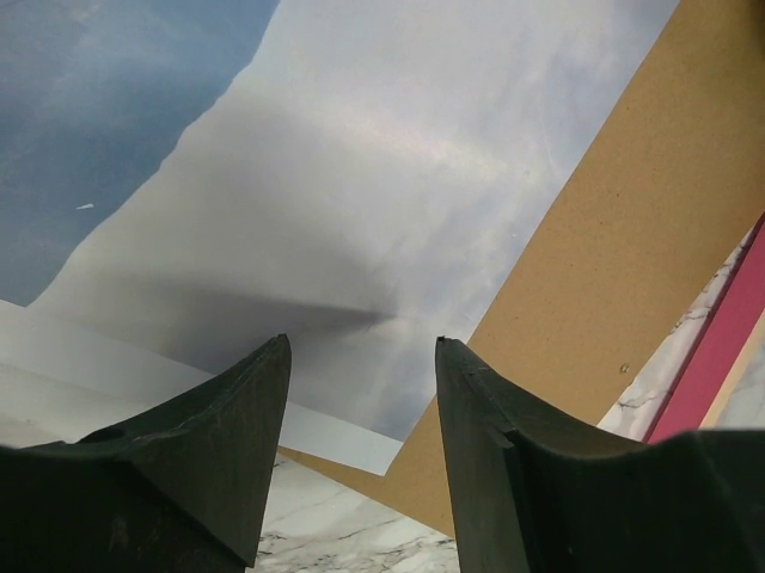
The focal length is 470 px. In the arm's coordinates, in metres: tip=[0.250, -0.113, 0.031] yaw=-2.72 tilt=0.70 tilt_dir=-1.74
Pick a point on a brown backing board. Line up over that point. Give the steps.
Brown backing board: pixel (665, 191)
Spot straight below the gripper: (347, 333)
Error right in the picture ≈ 0.150 m
Error up in the picture ≈ 0.042 m
Picture right, in the arm's axes = (cos(yaw), sin(yaw)) = (cos(-2.72), sin(-2.72)) = (-0.912, -0.409)
Picture up, in the arm's axes = (-sin(yaw), cos(yaw)) = (0.409, -0.912)
Move = error right * picture right + error up * picture up = 0.150 * (-0.912, -0.409) + 0.042 * (0.409, -0.912) = (-0.120, -0.100) m
New position = tip + move = (0.250, -0.113) + (-0.120, -0.100) = (0.130, -0.213) m
Distance to move = sqrt((-0.120)^2 + (-0.100)^2) = 0.156 m
Already lined up (within 0.02 m)? 0.156 >= 0.02, so no
